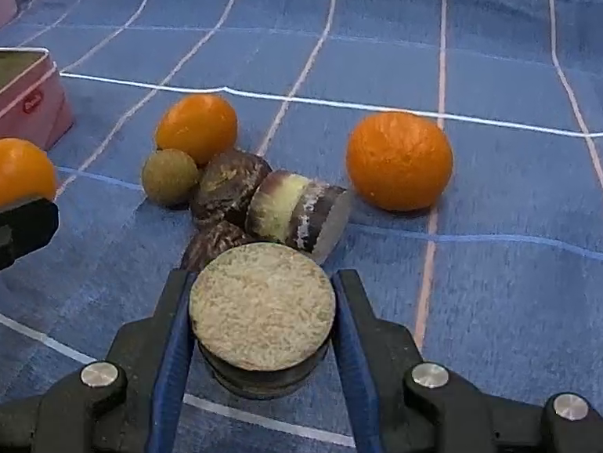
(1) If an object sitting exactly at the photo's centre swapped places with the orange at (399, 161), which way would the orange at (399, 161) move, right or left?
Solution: left
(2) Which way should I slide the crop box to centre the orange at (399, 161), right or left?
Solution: right
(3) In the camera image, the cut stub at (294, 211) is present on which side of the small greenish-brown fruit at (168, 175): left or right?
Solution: right
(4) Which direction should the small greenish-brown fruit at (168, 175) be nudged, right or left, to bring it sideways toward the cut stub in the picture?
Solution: right
